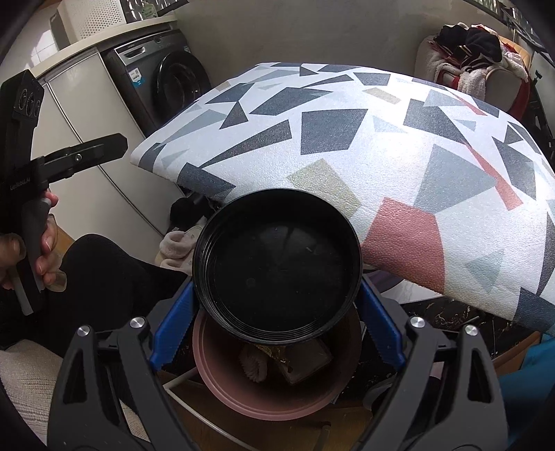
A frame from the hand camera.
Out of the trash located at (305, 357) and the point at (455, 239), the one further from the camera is the trash located at (305, 357).
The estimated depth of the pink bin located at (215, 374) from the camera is 26.5 centimetres.
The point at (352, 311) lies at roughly 27.5 centimetres from the camera.
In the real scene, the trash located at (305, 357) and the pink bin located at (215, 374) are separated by 18.9 centimetres, point to point.
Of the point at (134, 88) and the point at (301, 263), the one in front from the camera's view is the point at (301, 263).
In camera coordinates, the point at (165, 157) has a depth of 33.7 centimetres.
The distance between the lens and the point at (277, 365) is 37.8 centimetres.
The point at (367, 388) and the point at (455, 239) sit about 53.0 centimetres from each other.
